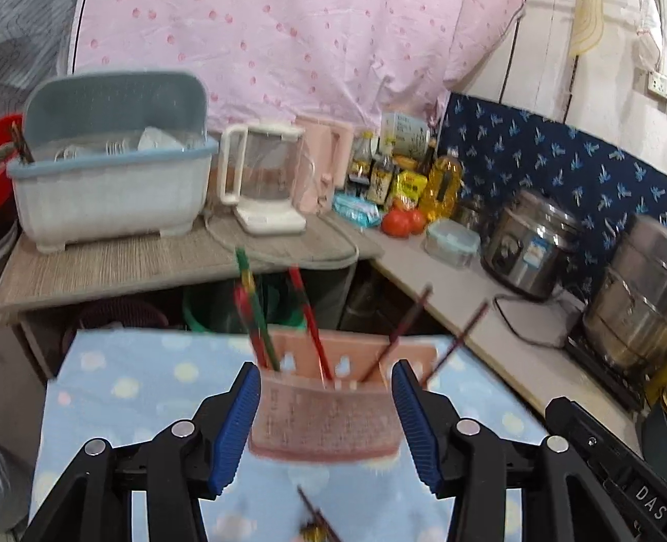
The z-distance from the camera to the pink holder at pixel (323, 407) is 26.3 centimeters.
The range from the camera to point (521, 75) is 90.1 centimeters.
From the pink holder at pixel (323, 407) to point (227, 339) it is 24.3 centimeters.
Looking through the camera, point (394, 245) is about 82.5 centimeters away.
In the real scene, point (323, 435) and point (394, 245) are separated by 60.8 centimeters, point to point.
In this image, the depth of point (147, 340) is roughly 40.2 centimeters.
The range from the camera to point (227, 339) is 45.2 centimeters.
